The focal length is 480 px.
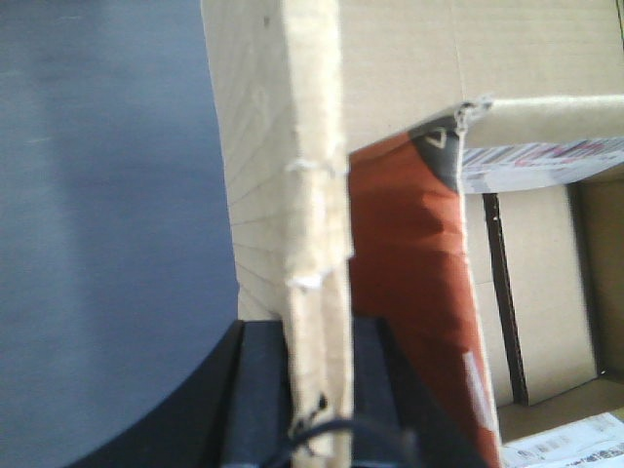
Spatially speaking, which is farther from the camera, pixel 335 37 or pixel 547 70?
pixel 547 70

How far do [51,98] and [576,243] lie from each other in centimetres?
56.1

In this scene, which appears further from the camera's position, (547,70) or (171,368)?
(171,368)

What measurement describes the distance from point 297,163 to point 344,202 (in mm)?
11

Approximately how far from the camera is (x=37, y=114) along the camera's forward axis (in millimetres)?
560

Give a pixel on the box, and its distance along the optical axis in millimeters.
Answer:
(309, 195), 80 millimeters

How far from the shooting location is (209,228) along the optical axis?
55.1 centimetres

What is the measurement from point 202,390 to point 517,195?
10.66 inches

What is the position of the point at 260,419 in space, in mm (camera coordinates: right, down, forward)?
(-6, 32, 74)

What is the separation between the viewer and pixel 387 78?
0.288 metres

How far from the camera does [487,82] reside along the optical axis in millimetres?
303

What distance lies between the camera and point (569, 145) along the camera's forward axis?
0.551ft

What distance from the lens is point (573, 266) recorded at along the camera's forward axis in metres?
0.308

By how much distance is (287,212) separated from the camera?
0.085 m

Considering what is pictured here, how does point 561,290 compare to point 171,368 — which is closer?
point 561,290

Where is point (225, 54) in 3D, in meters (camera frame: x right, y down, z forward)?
(-0.021, -0.045, 0.137)

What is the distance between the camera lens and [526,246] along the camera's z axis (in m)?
0.299

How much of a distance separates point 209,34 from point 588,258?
270 mm
